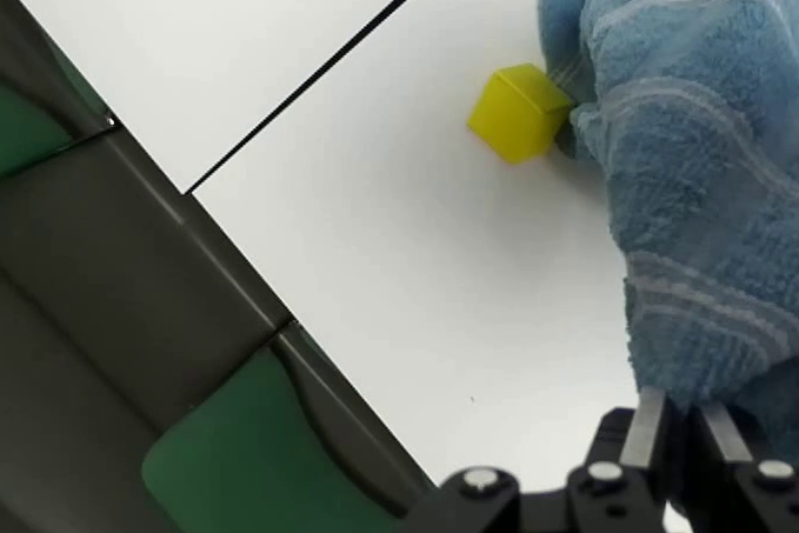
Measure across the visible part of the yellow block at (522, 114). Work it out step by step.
True size: about 6.3 cm
Endpoints: (487, 83), (552, 141)
Size in the image = sqrt((552 - 487)^2 + (141 - 83)^2) = 87 px
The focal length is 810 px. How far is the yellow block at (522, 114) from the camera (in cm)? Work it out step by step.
Distance = focal length * true size / size in the image = 810 * 6.3 / 87 = 58.7 cm
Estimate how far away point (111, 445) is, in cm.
163.8
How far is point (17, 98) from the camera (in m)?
1.143
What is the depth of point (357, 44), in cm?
65.2
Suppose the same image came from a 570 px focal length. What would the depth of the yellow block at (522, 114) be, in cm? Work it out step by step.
Distance = focal length * true size / size in the image = 570 * 6.3 / 87 = 41.3 cm
